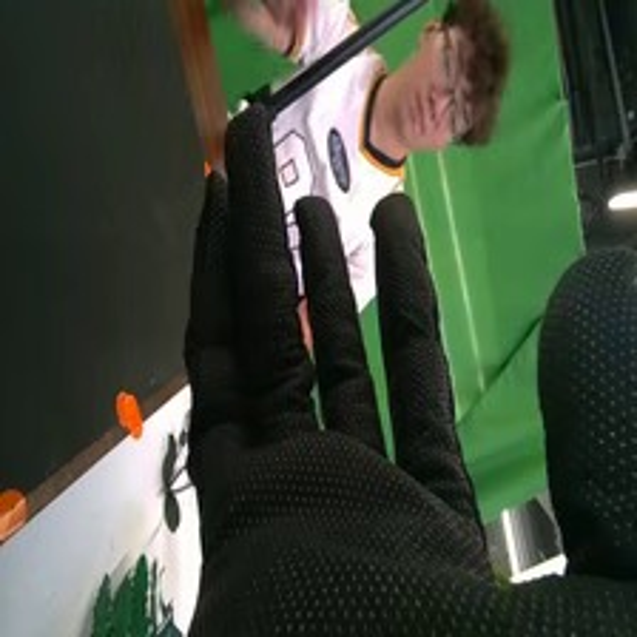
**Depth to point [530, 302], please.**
133.8 centimetres from the camera.

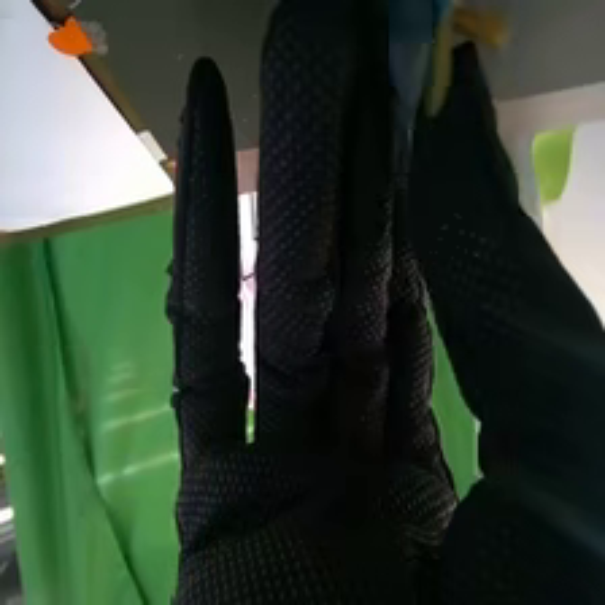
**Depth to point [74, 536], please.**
112.3 centimetres from the camera.

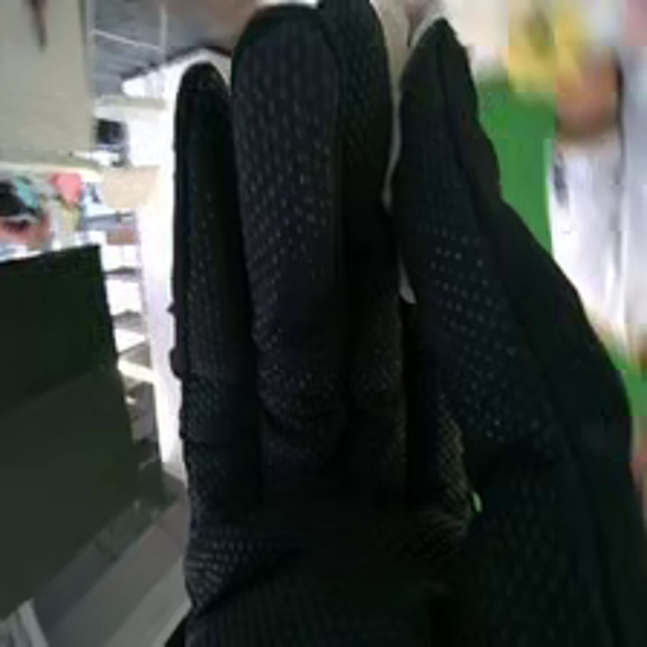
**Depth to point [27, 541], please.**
61.5 centimetres from the camera.

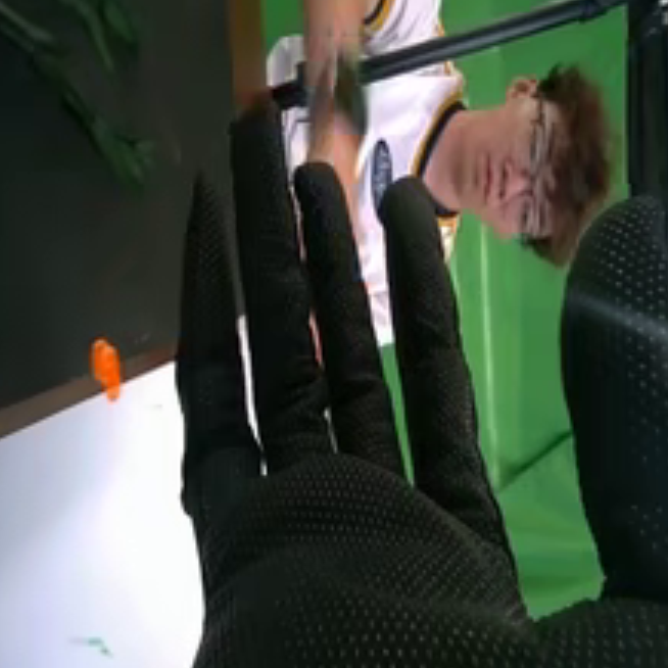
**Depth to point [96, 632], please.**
16.7 centimetres from the camera.

